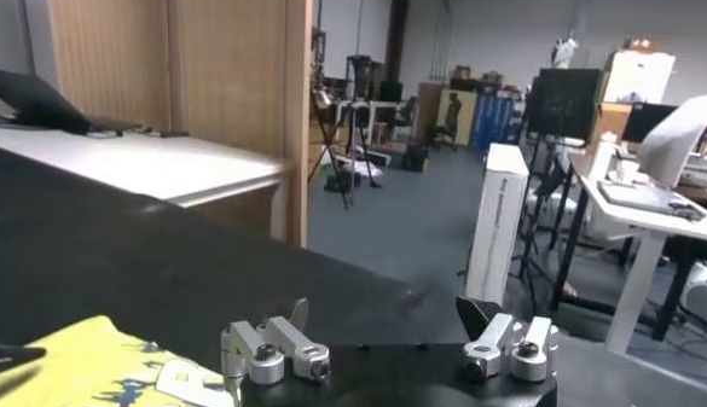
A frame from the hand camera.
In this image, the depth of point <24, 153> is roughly 111.2 centimetres.
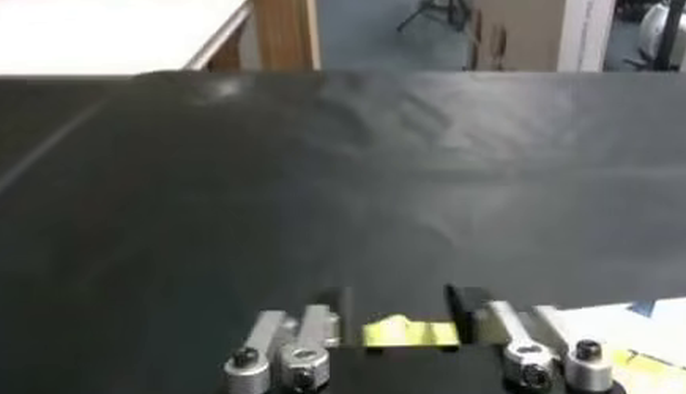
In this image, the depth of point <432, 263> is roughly 30.5 centimetres.
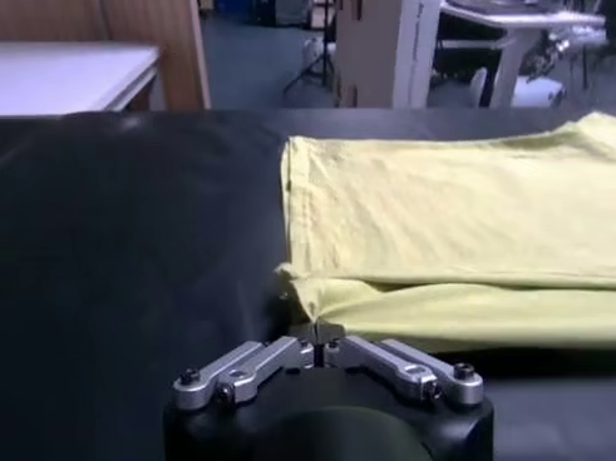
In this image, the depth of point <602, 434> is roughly 21.7 centimetres.
